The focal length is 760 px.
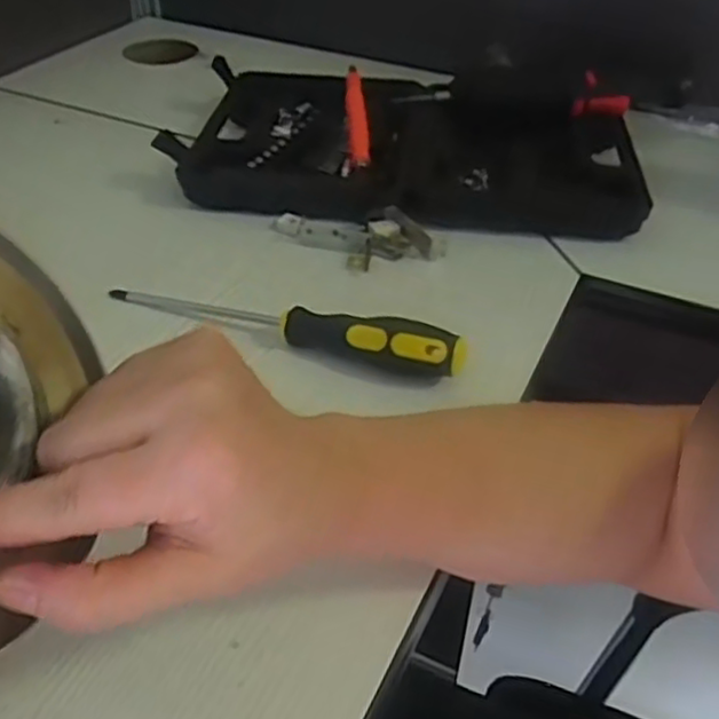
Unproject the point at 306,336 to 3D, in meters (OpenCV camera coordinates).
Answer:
(-0.031, -0.014, 0.440)

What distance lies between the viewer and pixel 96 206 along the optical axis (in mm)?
564

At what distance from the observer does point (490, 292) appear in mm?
495

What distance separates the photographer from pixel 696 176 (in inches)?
24.48

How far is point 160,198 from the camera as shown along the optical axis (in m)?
0.57

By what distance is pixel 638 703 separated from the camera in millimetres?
801

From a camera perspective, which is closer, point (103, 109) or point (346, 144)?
point (346, 144)

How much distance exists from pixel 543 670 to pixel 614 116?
516 mm

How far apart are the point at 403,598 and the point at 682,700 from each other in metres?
0.62

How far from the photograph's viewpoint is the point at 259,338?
0.45m

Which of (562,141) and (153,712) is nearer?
(153,712)

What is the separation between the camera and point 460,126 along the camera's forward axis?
2.085 ft

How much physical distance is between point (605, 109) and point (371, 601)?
481mm

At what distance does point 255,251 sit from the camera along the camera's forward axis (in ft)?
1.73

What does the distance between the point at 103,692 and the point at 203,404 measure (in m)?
0.14

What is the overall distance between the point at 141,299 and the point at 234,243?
9.0 centimetres

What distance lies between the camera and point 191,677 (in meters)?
0.29

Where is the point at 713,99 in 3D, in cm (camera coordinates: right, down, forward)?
(30.2, -22.2, 65.2)

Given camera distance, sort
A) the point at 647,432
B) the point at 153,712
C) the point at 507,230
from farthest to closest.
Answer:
the point at 507,230 → the point at 647,432 → the point at 153,712

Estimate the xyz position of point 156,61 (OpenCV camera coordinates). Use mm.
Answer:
(-213, -313, 801)

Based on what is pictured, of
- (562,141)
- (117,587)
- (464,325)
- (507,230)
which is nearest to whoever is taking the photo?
(117,587)

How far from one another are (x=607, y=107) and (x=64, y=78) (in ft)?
1.67

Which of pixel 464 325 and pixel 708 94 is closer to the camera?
pixel 464 325
